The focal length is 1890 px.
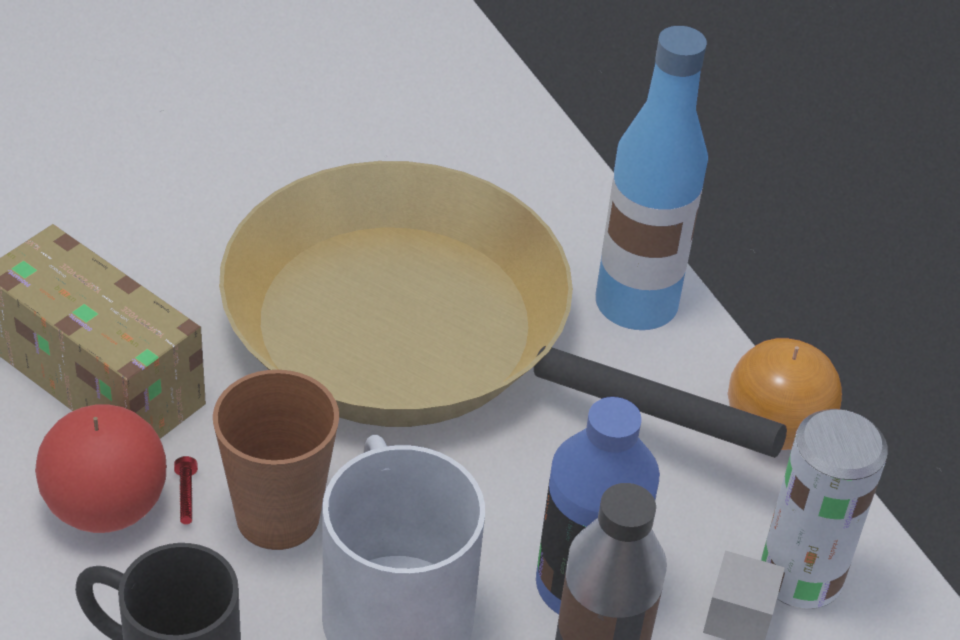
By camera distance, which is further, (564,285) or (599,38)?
(599,38)

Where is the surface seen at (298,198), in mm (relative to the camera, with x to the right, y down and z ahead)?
(-129, -87, 1346)

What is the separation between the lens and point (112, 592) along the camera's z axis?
1.143 meters

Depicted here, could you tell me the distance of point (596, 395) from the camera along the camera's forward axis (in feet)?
4.031

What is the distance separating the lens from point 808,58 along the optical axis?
2.553m

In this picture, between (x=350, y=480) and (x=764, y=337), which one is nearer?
(x=350, y=480)

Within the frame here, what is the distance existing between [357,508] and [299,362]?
18.4cm

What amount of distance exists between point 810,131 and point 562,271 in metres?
1.219

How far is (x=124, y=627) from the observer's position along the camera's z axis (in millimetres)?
1033

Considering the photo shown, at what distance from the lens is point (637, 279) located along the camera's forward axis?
129.1 cm

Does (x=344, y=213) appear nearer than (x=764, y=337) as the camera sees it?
Yes

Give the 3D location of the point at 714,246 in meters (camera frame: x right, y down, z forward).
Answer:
(0.283, -0.089, 2.281)

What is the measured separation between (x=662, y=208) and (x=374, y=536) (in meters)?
0.291

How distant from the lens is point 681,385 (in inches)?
50.86

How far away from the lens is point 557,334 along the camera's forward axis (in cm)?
125.5

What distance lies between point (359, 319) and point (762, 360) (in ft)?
0.924

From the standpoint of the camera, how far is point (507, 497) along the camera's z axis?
1214 mm
